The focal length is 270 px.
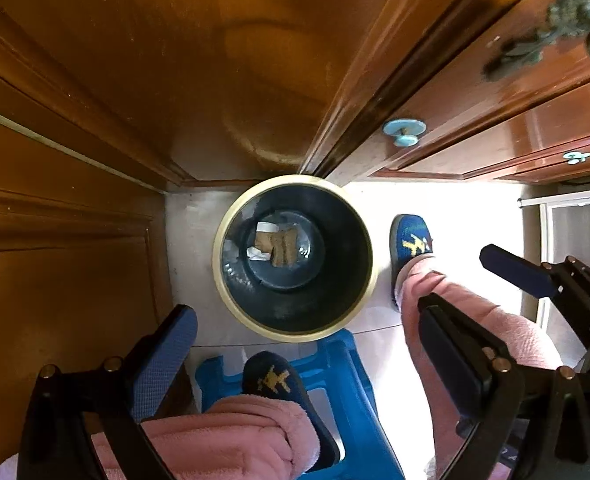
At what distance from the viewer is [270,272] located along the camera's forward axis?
1.938 feet

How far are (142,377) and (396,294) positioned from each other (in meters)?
0.616

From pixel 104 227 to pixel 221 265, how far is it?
0.579 ft

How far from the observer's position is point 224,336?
2.012ft

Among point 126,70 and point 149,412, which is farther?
point 126,70

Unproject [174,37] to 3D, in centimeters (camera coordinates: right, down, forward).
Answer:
(-5.7, -9.1, 8.9)

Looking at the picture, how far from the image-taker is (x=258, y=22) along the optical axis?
0.087 m

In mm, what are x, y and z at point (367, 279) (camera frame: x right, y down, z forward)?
(107, 59, 390)

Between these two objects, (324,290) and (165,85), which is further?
(324,290)

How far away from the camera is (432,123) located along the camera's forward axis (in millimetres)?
187

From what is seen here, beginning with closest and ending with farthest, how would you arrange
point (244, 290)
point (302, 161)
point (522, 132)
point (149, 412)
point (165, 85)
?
point (149, 412)
point (165, 85)
point (522, 132)
point (302, 161)
point (244, 290)

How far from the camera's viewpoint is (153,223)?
1.605ft

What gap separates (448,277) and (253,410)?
1.496 ft

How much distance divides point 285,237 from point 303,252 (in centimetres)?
5.2

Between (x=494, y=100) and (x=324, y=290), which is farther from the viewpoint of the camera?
(x=324, y=290)

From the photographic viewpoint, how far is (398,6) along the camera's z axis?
0.233 ft

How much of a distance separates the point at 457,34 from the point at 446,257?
0.702m

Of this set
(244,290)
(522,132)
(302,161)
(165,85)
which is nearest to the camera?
(165,85)

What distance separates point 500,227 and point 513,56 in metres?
0.833

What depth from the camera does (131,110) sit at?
15.9 centimetres

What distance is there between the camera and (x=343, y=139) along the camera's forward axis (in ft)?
0.863

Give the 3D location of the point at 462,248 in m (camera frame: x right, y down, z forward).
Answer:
(0.483, 0.029, 0.678)

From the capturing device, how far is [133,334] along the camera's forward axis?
356mm
